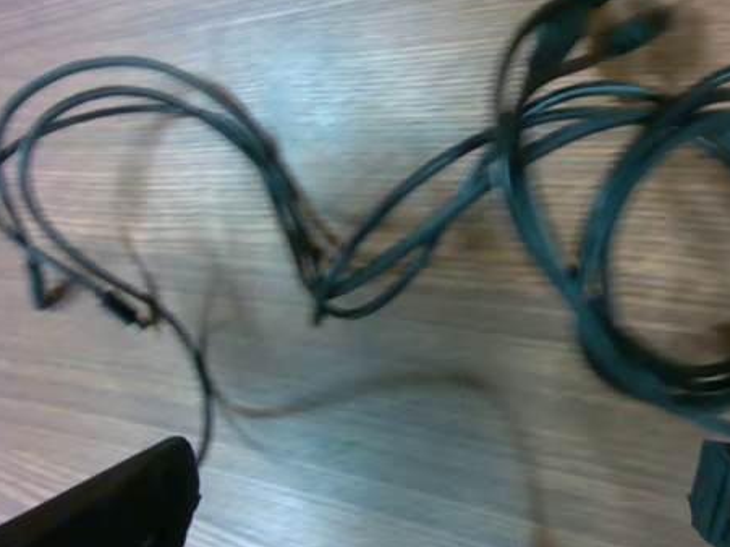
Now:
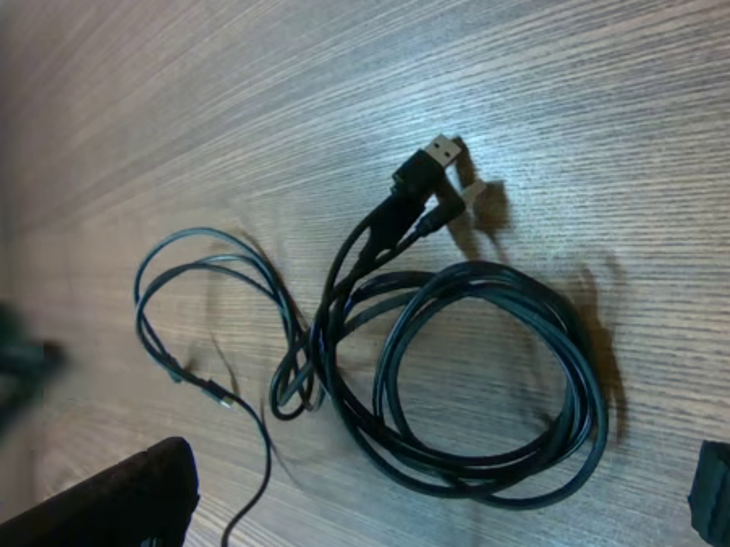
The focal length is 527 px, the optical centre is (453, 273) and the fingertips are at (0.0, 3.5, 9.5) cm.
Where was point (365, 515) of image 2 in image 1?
[379, 481]
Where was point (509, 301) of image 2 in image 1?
out of view
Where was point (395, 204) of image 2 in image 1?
out of view
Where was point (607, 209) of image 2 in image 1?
out of view
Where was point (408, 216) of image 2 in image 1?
[580, 27]
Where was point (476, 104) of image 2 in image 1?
out of view
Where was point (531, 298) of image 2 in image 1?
out of view
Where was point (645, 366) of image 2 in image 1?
out of view
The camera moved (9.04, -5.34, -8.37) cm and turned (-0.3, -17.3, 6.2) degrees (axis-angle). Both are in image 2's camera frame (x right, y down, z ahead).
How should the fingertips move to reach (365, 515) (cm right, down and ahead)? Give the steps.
In image 1: (379, 481)
Lens distortion: small
With the camera's turn undone = (379, 481) rotated by (0.3, 17.3, -6.2) degrees = (562, 478)
Disparity in x = 562 - 365 = 197 px
Pixels from centre = 562 - 453 = 109 px
Depth = (focal length * move right - pixels from centre * move ahead) / disparity = (527 * 9.04 - 109 * (-8.37)) / 197 = (4764.08 - (-912.33)) / 197 = 5676.41 / 197 = 28.8 cm
Right of the camera = (x - centre x) * depth / focal length = (365 - 453) * 28.8 / 527 = -4.8 cm
Down from the camera = (y - centre y) * depth / focal length = (515 - 273) * 28.8 / 527 = 13.2 cm
From the fingertips = (right, down, depth) - fingertips = (-4.8, 13.2, 28.8) - (0.0, 3.5, 9.5) = (-4.8, 9.7, 19.3) cm
Is that point where the fingertips would close? no
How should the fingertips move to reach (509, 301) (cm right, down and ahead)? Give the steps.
In image 1: out of view, so can't triangulate
Depth ~ 19.7 cm
Right of the camera = (x - centre x) * depth / focal length = (509 - 453) * 19.7 / 527 = 2.1 cm
Down from the camera = (y - centre y) * depth / focal length = (301 - 273) * 19.7 / 527 = 1.0 cm
From the fingertips = (right, down, depth) - fingertips = (2.1, 1.0, 19.7) - (0.0, 3.5, 9.5) = (2.1, -2.5, 10.2) cm
Is that point where the fingertips would close? no
